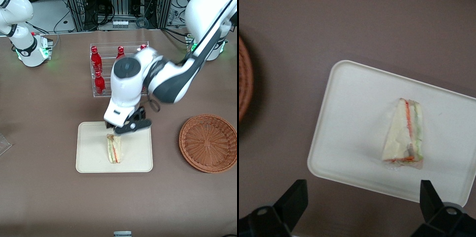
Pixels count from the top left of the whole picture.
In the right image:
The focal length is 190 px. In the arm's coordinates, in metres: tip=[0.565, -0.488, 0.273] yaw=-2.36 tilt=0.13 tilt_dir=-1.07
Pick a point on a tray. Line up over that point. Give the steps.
Tray: at (348, 123)
Going straight down, the gripper lands at: (369, 139)
Offset right in the picture ≈ -0.045 m
Offset up in the picture ≈ 0.037 m
Picture right, in the arm's axes = (cos(yaw), sin(yaw)) = (cos(-2.36), sin(-2.36)) = (-0.710, -0.704)
Picture up, in the arm's axes = (-sin(yaw), cos(yaw)) = (0.704, -0.710)
Move = offset right × picture right + offset up × picture up = -0.045 × (-0.710, -0.704) + 0.037 × (0.704, -0.710) = (0.058, 0.005) m
Target = tip + move = (0.565, -0.488) + (0.058, 0.005) = (0.623, -0.483) m
Distance to move = √(0.058² + 0.005²) = 0.058 m
Lined up before moving (within 0.02 m)? 0.058 ≥ 0.02, so no
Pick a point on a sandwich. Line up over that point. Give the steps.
Sandwich: at (404, 132)
Going straight down, the gripper lands at: (369, 139)
Offset right in the picture ≈ 0.077 m
Offset up in the picture ≈ 0.015 m
Picture right, in the arm's axes = (cos(yaw), sin(yaw)) = (cos(-2.36), sin(-2.36)) = (-0.710, -0.704)
Picture up, in the arm's axes = (-sin(yaw), cos(yaw)) = (0.704, -0.710)
Move = offset right × picture right + offset up × picture up = 0.077 × (-0.710, -0.704) + 0.015 × (0.704, -0.710) = (-0.044, -0.065) m
Target = tip + move = (0.565, -0.488) + (-0.044, -0.065) = (0.521, -0.553) m
Distance to move = √((-0.044)² + (-0.065)²) = 0.078 m
Lined up before moving (within 0.02 m)? 0.078 ≥ 0.02, so no
